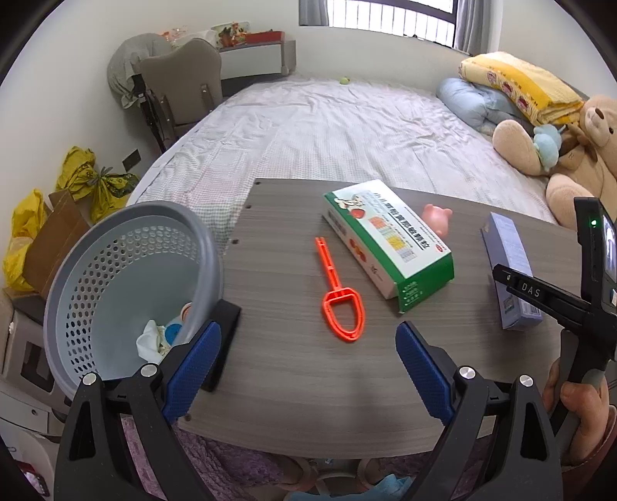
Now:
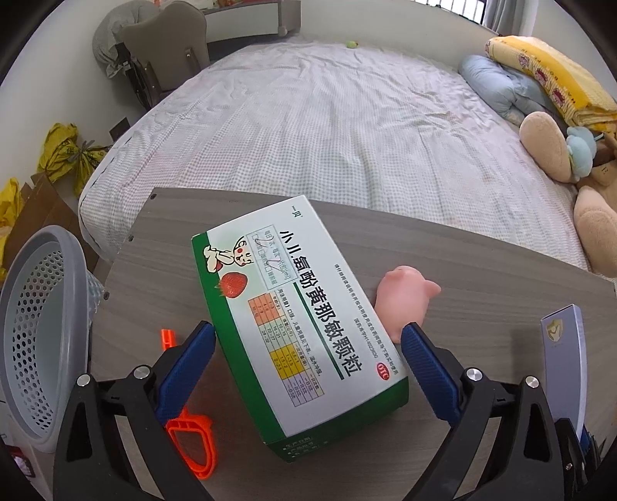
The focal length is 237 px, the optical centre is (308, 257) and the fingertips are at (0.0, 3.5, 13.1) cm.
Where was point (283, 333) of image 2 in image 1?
[390, 231]
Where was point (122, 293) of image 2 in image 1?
[250, 237]
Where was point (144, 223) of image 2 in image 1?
[256, 197]
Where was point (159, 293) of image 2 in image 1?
[289, 232]
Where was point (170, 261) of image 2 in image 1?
[291, 215]
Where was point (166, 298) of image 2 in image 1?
[296, 234]
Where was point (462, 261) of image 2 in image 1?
[460, 211]
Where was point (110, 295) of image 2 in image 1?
[240, 240]
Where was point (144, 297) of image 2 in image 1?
[276, 236]
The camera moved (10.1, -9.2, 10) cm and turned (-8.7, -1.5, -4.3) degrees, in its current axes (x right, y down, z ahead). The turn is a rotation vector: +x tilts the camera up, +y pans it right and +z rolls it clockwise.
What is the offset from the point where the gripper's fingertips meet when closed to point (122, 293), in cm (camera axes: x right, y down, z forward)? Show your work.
Same point in image 1: (250, 237)
Lens distortion: too large to triangulate
Estimated depth ≈ 14.6 cm
Right of the camera ≈ -15.0 cm
Down from the camera ≈ 2.9 cm
From the fingertips = (right, down, depth) − fingertips = (-15.0, 2.9, 14.6) − (0.0, 3.5, 13.1) = (-15.0, -0.6, 1.5) cm
If I closed now, would that point be between the fingertips? no
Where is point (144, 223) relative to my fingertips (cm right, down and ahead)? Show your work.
Same point in image 1: (256, 197)
Lens distortion: too large to triangulate
Estimated depth ≈ 17.7 cm
Right of the camera ≈ -15.1 cm
Down from the camera ≈ -3.2 cm
From the fingertips = (right, down, depth) − fingertips = (-15.1, -3.2, 17.7) − (0.0, 3.5, 13.1) = (-15.1, -6.7, 4.6) cm
If I closed now, would that point be between the fingertips? no
